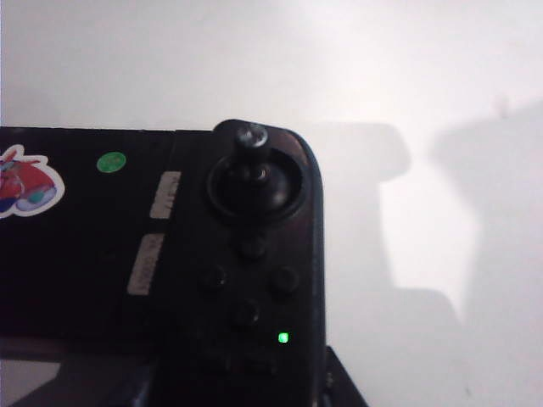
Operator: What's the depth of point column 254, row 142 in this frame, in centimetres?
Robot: Point column 254, row 142 sits about 9.6 cm away.
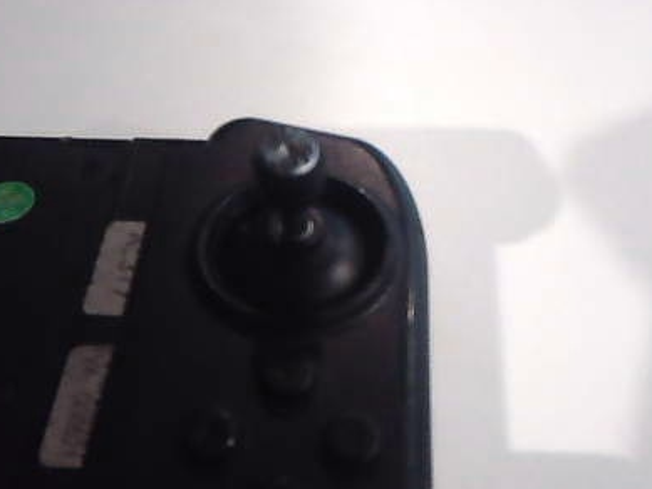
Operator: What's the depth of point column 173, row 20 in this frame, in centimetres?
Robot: Point column 173, row 20 sits about 21.4 cm away.
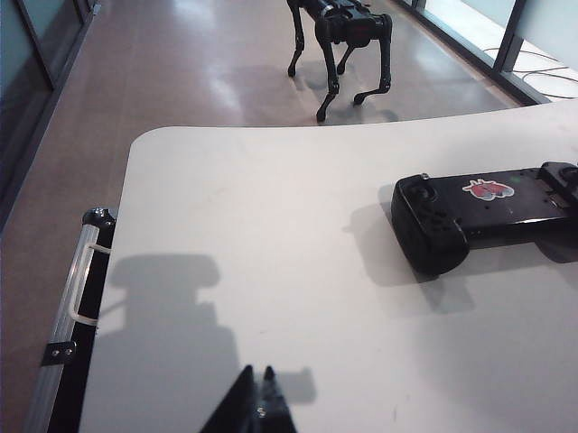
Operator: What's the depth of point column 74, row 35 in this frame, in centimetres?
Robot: Point column 74, row 35 sits about 251.1 cm away.
